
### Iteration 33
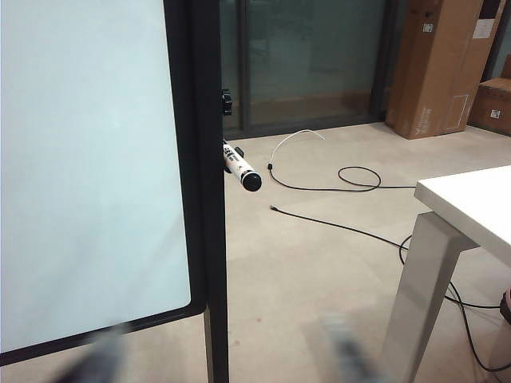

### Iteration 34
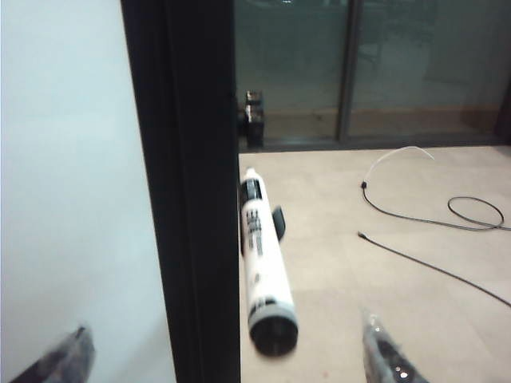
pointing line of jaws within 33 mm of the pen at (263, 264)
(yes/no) Yes.
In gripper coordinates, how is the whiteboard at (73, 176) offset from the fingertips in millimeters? Left 68 mm, up 10 mm and forward 64 mm.
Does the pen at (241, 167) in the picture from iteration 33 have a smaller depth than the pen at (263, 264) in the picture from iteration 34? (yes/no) No.
